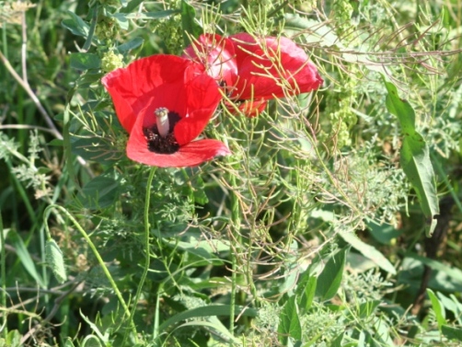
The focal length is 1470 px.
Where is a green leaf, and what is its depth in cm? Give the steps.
Position in the image: (415, 156)
Endpoints: (389, 83), (432, 234)
Span in the image = √((432 − 389)² + (234 − 83)²) = 157 px
Actual span ≈ 8.1 cm
Depth = focal length × actual span ÷ span in the image = 1470 × 8.1 ÷ 157 = 75.8 cm
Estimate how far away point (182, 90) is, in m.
0.69
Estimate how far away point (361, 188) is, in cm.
79.2
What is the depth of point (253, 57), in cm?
74.1
